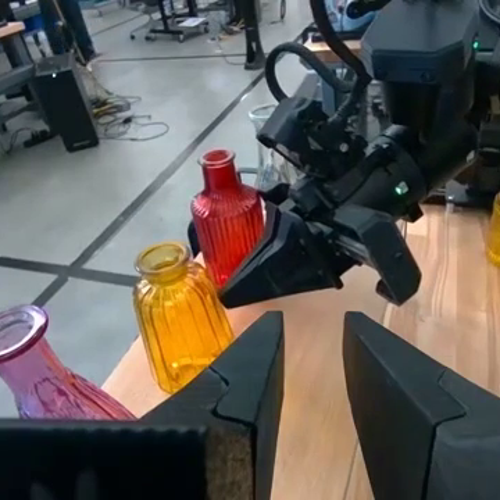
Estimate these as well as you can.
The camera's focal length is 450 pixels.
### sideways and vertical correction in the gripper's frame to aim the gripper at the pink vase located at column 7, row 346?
left 12.7 centimetres, then down 4.8 centimetres

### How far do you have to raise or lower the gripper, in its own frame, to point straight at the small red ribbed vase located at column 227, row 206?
down 3.2 centimetres

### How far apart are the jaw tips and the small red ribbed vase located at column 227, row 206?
26.3 centimetres

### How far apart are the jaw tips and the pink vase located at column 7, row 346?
15.3 centimetres

